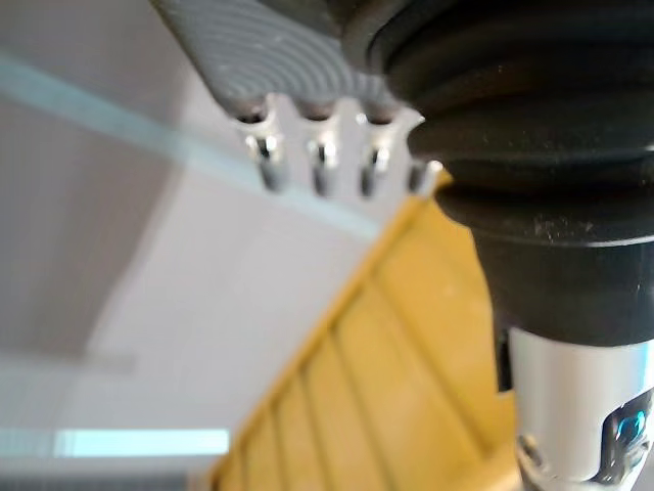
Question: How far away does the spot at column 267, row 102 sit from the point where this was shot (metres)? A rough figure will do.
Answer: 0.12 metres.

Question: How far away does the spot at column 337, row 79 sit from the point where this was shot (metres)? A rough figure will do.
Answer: 0.10 metres.

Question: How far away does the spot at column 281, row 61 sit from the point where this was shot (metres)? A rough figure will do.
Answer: 0.09 metres.

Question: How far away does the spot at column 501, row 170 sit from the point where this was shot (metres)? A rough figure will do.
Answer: 0.06 metres.

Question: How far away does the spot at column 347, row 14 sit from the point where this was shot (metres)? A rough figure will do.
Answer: 0.07 metres.

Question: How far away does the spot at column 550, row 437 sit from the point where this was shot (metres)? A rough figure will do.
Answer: 0.08 metres.

